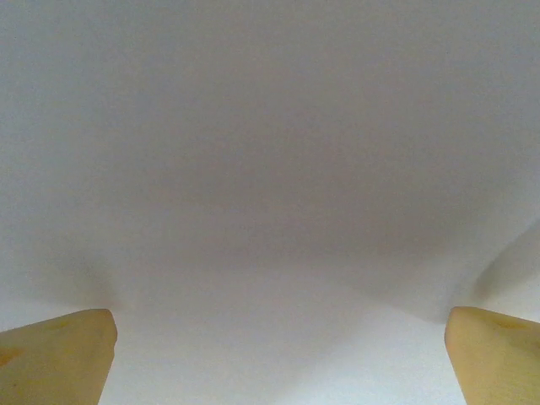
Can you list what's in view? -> Two gripper fingertips and a plain pale surface
How far is the point at (103,347) from me, looking through this camera in meters? Leave out the unit. -> 0.089
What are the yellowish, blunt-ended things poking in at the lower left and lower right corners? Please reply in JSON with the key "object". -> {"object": "gripper fingers"}
I wonder if the point at (232,255) is further away from the camera than the point at (162,365). Write 1 for yes and 0 for no. -> 0
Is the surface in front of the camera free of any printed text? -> Yes, no text can be seen on it.
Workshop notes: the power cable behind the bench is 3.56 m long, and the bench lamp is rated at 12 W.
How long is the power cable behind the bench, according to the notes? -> 3.56 m
How far is the point located at (270,169) from me, looking through this camera in meters? Leave out the unit. -> 0.080
